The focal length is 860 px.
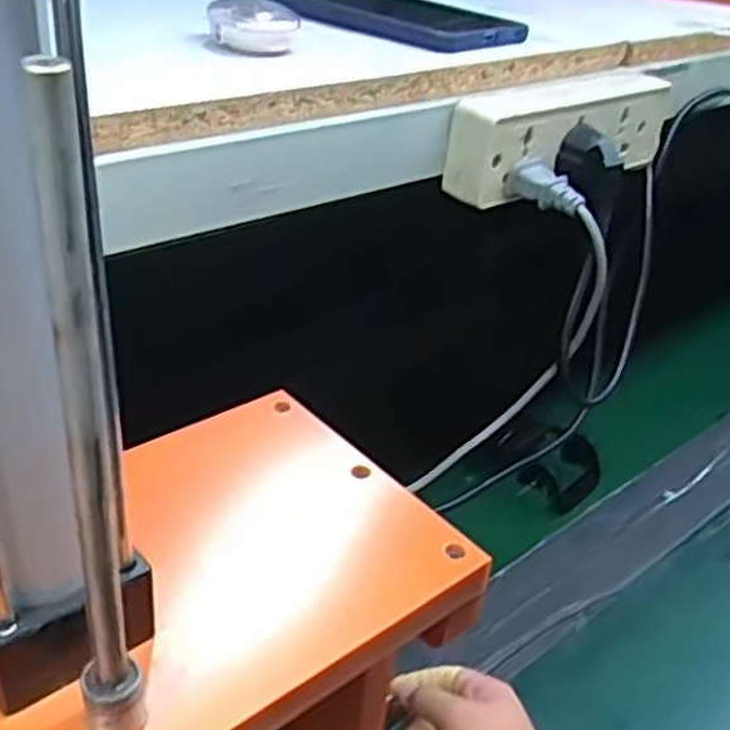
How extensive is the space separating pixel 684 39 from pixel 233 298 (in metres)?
0.422

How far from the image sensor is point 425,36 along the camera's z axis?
19.39 inches

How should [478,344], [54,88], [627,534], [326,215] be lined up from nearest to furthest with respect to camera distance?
1. [54,88]
2. [478,344]
3. [326,215]
4. [627,534]

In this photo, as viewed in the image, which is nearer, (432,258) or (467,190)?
(467,190)

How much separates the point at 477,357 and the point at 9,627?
46.1 cm

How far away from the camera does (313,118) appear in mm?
401

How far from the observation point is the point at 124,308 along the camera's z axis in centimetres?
80.6

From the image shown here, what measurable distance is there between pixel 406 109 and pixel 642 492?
600 millimetres

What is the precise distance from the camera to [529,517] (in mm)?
889

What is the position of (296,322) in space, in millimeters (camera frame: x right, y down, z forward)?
(-61, -38, 761)

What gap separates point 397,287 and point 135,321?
27.3cm

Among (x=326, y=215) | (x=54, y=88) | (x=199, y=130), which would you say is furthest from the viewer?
(x=326, y=215)

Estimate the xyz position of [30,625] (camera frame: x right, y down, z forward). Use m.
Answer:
(-0.084, 0.066, 0.218)

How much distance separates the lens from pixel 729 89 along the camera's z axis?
2.024ft

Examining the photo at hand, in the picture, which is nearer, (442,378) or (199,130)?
(199,130)

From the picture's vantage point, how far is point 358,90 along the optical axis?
1.352 ft

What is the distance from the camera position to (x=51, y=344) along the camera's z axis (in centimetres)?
18.6

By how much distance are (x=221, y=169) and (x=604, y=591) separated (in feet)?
1.804

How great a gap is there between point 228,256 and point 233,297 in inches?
1.50

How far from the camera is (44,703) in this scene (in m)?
0.231

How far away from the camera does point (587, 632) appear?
70.8 cm

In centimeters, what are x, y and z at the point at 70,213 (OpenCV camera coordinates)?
(-5.0, -2.6, 14.7)

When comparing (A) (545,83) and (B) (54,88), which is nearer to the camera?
(B) (54,88)
